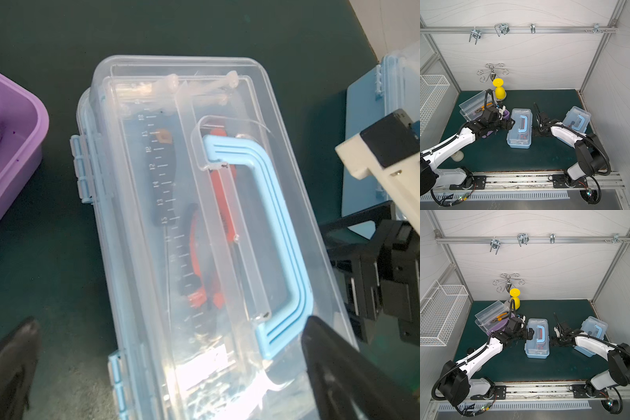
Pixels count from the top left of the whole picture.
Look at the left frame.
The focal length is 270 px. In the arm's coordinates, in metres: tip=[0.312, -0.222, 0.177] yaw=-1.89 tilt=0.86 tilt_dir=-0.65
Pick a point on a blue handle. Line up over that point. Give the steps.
Blue handle: pixel (284, 235)
Spot straight below the gripper: (107, 303)
Offset right in the picture ≈ 0.110 m
Offset up in the picture ≈ 0.049 m
Picture right, in the arm's axes = (cos(yaw), sin(yaw)) = (cos(-1.89), sin(-1.89)) = (-0.314, -0.949)
Picture up, in the arm's axes = (-sin(yaw), cos(yaw)) = (0.949, -0.314)
Move = offset right × picture right + offset up × picture up = 0.110 × (-0.314, -0.949) + 0.049 × (0.949, -0.314) = (0.012, -0.120) m
Goal = tip + move = (0.312, -0.222) + (0.012, -0.120) = (0.324, -0.342) m
Length of the move = √(0.012² + (-0.120)²) = 0.121 m
Lined up to begin with (within 0.02 m)? 0.121 ≥ 0.02, so no
